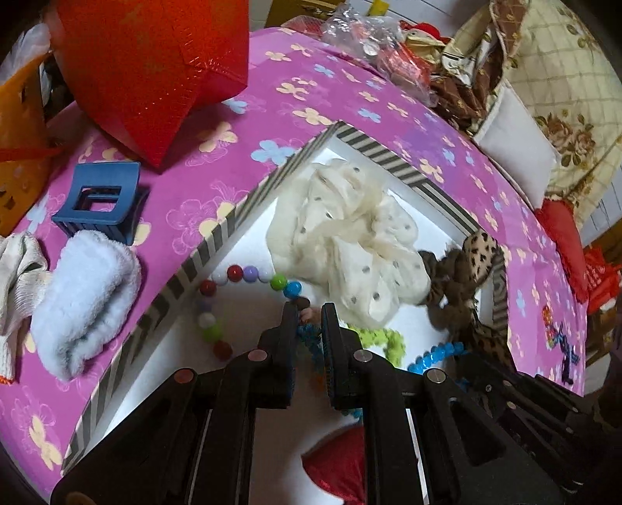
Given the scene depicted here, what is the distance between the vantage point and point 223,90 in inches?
5.87

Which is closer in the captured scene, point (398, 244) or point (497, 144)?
point (398, 244)

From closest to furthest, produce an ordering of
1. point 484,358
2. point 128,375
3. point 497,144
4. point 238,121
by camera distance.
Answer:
point 128,375 < point 484,358 < point 238,121 < point 497,144

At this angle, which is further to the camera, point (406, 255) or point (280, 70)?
point (280, 70)

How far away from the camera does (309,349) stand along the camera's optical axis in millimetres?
130

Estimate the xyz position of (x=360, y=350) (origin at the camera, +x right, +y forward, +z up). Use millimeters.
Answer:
(19, 79, -34)

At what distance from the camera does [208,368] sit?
109mm

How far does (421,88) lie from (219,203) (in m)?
0.69

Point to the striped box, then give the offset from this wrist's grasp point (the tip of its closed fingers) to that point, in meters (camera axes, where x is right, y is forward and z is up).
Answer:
(218,233), offset (-0.044, -0.017, 0.045)

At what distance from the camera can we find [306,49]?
0.34 metres

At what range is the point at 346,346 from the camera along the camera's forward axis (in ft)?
0.28

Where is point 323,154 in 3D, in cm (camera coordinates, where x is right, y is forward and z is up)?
(1.5, 20.9, 9.3)

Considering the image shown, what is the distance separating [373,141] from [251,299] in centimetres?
17.1

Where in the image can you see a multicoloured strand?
(311, 342)

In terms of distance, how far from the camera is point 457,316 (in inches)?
6.07

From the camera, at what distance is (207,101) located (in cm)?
15.2

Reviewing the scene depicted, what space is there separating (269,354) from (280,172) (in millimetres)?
112

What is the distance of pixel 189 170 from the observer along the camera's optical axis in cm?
16.4

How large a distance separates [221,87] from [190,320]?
16.6 centimetres
